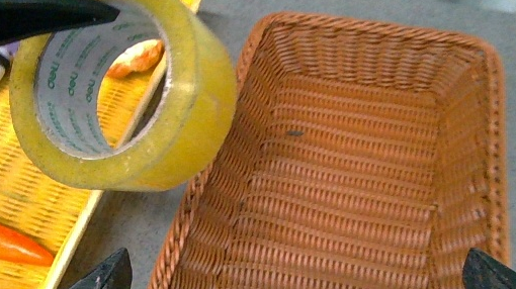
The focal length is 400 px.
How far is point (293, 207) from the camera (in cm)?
36.6
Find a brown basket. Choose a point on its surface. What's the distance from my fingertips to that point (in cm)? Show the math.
Where the fingertips would meet: at (288, 258), depth ≈ 10.0 cm
Brown basket: at (307, 274), depth ≈ 33.3 cm
Forward = object depth - fingertip depth = 33.3 - 10.0 = 23.3 cm
Right of the fingertips ≈ 3.4 cm
Down from the fingertips ≈ 6.5 cm
Straight-line distance = √(forward² + right² + down²) = √(23.3² + 3.4² + 6.5²) = 24.4 cm
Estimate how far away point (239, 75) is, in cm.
38.5
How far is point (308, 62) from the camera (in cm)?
44.5
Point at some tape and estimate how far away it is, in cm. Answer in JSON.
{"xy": [59, 68], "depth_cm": 21.8}
